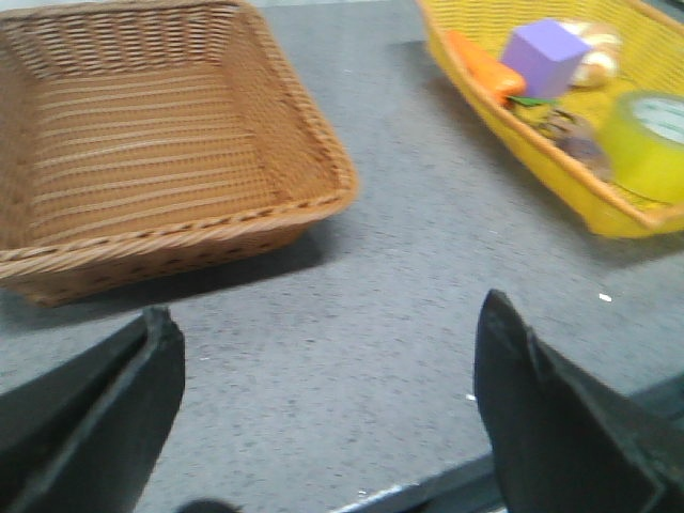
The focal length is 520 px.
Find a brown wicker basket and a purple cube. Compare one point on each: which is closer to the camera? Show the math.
Brown wicker basket: pixel (167, 146), depth ≈ 43.5 cm
Purple cube: pixel (542, 50), depth ≈ 50.6 cm
Compare the depths: 43.5 < 50.6
Closer: brown wicker basket
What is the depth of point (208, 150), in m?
0.436
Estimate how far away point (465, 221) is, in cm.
41.8
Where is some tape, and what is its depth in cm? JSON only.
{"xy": [642, 133], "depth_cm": 42.9}
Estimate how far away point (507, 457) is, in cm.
9.6
